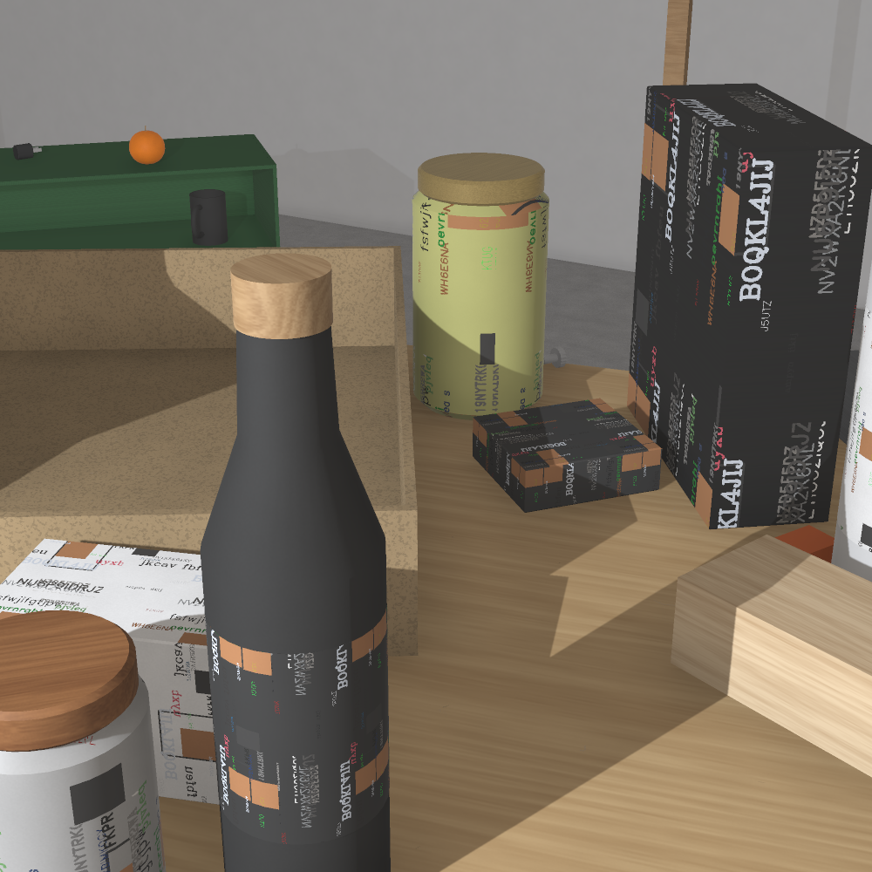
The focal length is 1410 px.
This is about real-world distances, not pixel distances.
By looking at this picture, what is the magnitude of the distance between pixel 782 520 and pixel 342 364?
341mm

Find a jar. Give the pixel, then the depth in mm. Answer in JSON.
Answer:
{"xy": [479, 283], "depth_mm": 849}

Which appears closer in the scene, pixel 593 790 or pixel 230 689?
pixel 230 689

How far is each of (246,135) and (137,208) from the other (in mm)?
266

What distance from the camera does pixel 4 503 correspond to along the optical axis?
2.558 feet

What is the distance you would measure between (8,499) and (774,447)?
0.419 m

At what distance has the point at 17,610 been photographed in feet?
1.783

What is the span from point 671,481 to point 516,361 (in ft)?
0.423

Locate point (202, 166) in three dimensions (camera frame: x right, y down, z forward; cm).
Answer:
(-43.0, -49.6, 260.2)

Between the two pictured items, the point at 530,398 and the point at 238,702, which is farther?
the point at 530,398

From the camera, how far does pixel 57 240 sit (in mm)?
2750

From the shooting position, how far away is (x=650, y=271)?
2.765 feet

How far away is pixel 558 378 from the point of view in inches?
37.67

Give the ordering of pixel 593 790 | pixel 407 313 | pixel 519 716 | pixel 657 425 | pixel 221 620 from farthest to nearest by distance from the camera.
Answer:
1. pixel 407 313
2. pixel 657 425
3. pixel 519 716
4. pixel 593 790
5. pixel 221 620

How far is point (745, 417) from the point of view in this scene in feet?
2.407

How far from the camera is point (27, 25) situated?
16.594 feet

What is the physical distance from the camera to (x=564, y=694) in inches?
24.39

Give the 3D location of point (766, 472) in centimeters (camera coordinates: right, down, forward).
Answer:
(17.6, 1.9, 74.9)
